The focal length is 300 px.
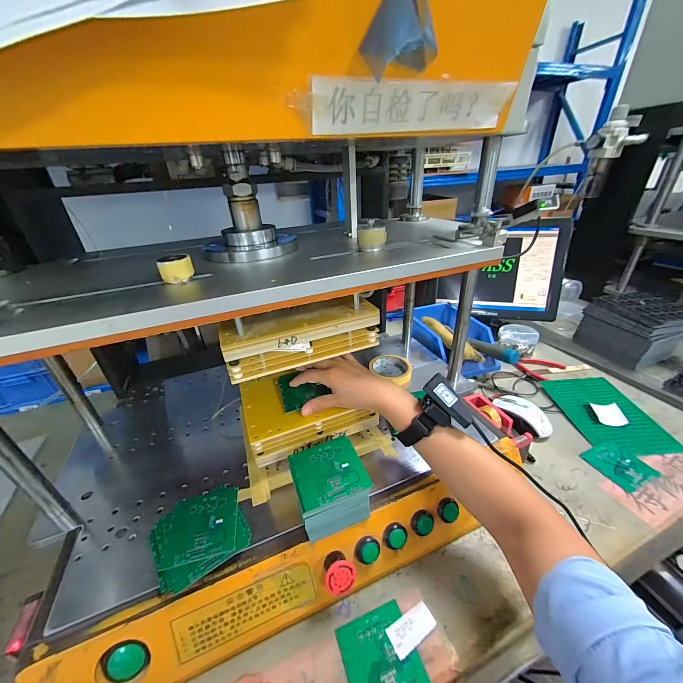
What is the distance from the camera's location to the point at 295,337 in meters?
0.353

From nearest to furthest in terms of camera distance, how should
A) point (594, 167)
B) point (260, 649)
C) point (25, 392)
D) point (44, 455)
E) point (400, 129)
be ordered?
point (400, 129) < point (260, 649) < point (44, 455) < point (594, 167) < point (25, 392)

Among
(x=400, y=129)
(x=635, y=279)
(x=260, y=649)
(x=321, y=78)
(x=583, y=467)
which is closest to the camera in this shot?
(x=321, y=78)

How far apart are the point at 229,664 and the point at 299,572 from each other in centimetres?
12.3

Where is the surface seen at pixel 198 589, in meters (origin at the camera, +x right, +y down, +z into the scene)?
(-0.160, 0.278, 0.332)

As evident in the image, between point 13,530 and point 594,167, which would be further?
point 594,167

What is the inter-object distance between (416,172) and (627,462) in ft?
2.146

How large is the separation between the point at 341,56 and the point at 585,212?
118.8cm

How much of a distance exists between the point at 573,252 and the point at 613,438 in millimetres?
833

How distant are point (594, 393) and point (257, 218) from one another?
777mm

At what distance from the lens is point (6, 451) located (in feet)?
1.166

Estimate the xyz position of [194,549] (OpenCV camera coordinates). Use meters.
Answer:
(-0.172, 0.243, 0.346)

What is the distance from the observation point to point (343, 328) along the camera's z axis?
375 mm

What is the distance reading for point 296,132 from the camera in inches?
10.34

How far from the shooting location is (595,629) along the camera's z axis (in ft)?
0.727

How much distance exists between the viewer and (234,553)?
1.119 feet

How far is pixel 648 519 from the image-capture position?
444mm

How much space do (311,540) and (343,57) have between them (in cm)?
49.0

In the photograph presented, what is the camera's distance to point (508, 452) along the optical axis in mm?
466

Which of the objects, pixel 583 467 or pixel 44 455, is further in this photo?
pixel 44 455

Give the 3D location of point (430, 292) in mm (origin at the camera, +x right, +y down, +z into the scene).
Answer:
(275, -151, 920)

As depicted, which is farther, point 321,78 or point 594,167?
point 594,167

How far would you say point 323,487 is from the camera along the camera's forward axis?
13.87 inches
